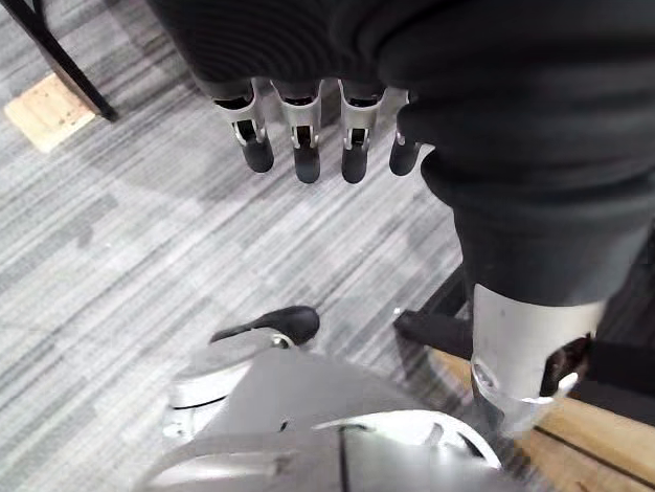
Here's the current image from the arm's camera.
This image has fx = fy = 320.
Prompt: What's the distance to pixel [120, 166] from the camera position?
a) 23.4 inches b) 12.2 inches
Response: a

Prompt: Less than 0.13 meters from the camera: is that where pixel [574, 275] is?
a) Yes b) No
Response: a

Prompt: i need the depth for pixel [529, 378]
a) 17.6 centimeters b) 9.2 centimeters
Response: b

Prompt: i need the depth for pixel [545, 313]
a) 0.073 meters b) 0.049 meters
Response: a

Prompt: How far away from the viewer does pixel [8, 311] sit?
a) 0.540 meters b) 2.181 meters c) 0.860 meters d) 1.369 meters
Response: a

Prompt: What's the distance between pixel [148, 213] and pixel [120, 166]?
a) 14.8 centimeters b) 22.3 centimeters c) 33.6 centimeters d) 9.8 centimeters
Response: d

